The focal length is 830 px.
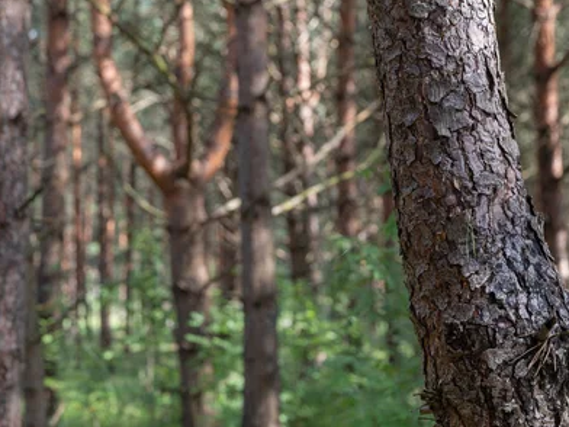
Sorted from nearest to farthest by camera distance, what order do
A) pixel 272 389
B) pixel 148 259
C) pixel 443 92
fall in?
pixel 443 92 → pixel 272 389 → pixel 148 259

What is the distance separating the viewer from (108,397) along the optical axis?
8092mm

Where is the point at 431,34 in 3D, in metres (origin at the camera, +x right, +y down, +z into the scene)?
(0.37, -0.45, 2.10)

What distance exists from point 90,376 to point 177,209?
7.51 feet

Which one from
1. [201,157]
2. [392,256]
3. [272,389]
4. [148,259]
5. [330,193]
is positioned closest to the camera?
[392,256]

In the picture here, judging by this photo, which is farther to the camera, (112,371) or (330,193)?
(330,193)

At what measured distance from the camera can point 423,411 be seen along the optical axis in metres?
2.24

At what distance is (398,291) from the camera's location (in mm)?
4637

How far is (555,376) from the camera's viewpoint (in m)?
2.05

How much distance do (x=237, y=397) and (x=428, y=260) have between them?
600cm

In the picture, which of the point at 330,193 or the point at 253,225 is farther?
the point at 330,193

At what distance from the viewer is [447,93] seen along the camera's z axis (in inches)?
81.8

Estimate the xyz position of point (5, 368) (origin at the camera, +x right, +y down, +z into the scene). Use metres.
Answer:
(-1.42, 0.79, 4.13)

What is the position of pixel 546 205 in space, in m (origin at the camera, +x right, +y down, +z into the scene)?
(2.39, -0.07, 7.75)

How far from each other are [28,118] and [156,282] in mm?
5179

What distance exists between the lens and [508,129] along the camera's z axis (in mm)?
2131

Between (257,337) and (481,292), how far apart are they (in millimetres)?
4033

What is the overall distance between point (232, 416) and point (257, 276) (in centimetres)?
206

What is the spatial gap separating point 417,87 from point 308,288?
7.67 metres

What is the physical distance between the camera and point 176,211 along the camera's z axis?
7.74m

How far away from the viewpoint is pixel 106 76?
746 centimetres

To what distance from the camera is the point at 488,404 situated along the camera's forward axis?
2030 millimetres

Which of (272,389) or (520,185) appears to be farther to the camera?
(272,389)
